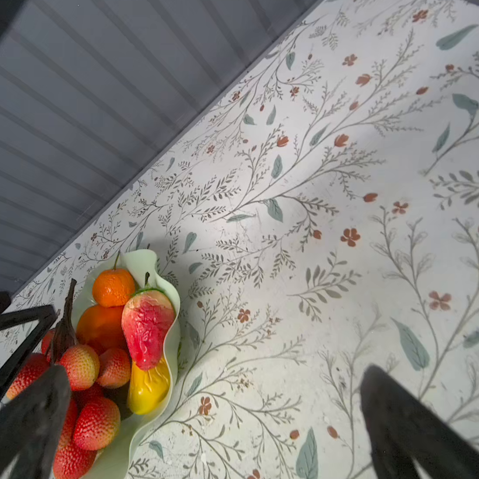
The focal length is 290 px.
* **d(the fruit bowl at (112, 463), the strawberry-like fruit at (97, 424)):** 1.6 inches.
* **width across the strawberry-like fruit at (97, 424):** 1.5 inches.
